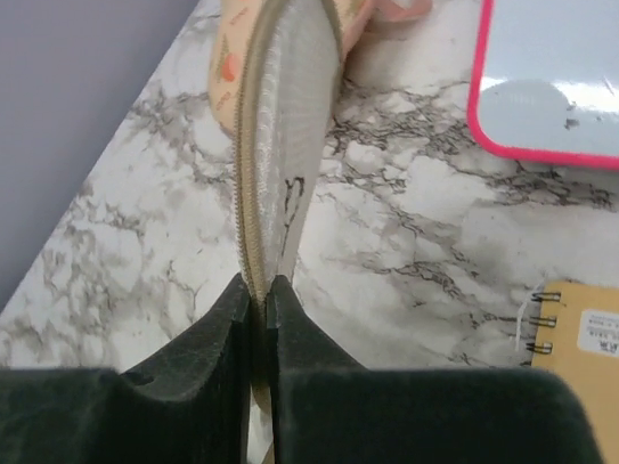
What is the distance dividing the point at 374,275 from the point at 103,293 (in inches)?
11.70

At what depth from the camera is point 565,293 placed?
244 millimetres

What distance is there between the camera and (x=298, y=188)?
15.5cm

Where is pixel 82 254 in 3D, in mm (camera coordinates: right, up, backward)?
(-253, -25, -536)

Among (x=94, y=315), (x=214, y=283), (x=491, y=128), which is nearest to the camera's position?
(x=491, y=128)

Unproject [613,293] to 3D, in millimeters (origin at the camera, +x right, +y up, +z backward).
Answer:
(139, -28, -233)

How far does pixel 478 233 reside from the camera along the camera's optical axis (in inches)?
11.58

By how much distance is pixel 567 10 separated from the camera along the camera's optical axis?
24.0cm

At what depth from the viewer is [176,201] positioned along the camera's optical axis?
47.6cm

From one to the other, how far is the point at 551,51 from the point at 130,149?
462 mm

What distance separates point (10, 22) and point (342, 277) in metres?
0.495

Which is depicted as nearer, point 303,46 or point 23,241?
point 303,46

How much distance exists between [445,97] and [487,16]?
0.087 meters

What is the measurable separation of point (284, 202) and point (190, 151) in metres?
0.384

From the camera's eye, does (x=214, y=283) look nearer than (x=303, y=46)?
No

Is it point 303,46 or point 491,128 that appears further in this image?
point 491,128

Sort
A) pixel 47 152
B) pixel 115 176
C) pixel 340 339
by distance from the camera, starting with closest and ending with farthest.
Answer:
1. pixel 340 339
2. pixel 115 176
3. pixel 47 152

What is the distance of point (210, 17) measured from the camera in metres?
0.597

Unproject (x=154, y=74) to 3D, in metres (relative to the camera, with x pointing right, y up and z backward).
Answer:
(-0.200, 0.202, -0.619)

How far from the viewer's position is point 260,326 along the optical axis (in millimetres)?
100

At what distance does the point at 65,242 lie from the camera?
570 mm

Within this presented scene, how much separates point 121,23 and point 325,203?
0.433 metres

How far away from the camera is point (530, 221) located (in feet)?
0.919
